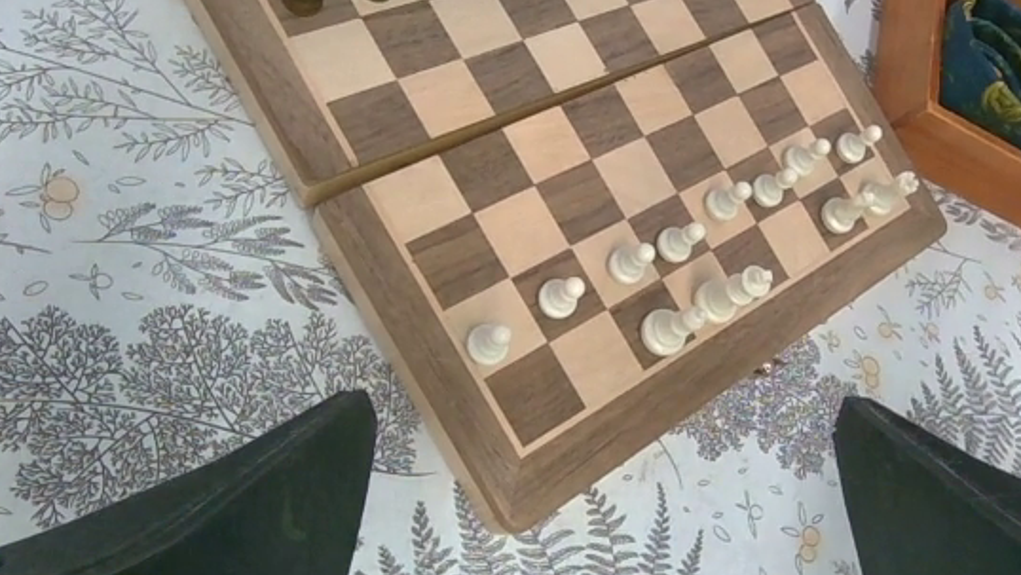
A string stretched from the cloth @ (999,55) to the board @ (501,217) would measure 30.8cm.
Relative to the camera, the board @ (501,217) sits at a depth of 33.0cm.
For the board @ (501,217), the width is 14.1cm.
